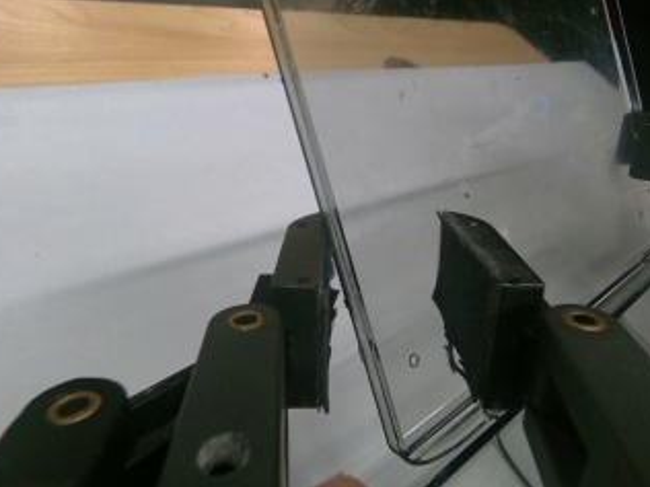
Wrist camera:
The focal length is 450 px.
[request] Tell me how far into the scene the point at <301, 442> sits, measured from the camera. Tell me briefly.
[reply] Its depth is about 5.2 inches.
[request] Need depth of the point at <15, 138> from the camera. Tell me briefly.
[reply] The point at <15, 138> sits about 6.5 inches away.
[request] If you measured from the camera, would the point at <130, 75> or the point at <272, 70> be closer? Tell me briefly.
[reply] The point at <130, 75> is nearer.
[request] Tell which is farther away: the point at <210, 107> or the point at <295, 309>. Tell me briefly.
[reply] The farther one is the point at <210, 107>.
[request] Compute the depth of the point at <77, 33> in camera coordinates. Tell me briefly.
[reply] About 9.6 inches from the camera.
